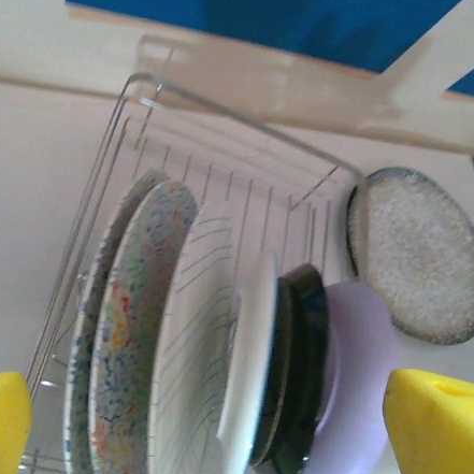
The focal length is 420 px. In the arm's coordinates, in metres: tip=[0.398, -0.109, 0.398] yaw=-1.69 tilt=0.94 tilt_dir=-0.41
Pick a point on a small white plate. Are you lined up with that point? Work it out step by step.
Small white plate: at (249, 359)
Where the gripper would land if lowered vertically: (99, 416)
Error right in the picture ≈ 0.103 m
Error up in the picture ≈ 0.039 m
Picture right, in the arm's axes = (cos(yaw), sin(yaw)) = (cos(-1.69), sin(-1.69)) = (-0.119, -0.993)
Picture up, in the arm's axes = (-sin(yaw), cos(yaw)) = (0.993, -0.119)
Move = error right * picture right + error up * picture up = 0.103 * (-0.119, -0.993) + 0.039 * (0.993, -0.119) = (0.026, -0.107) m
Goal = tip + move = (0.398, -0.109) + (0.026, -0.107) = (0.424, -0.216) m
Length of the move = sqrt(0.026^2 + (-0.107)^2) = 0.110 m
Lined up (within 0.02 m)? 0.110 >= 0.02, so no
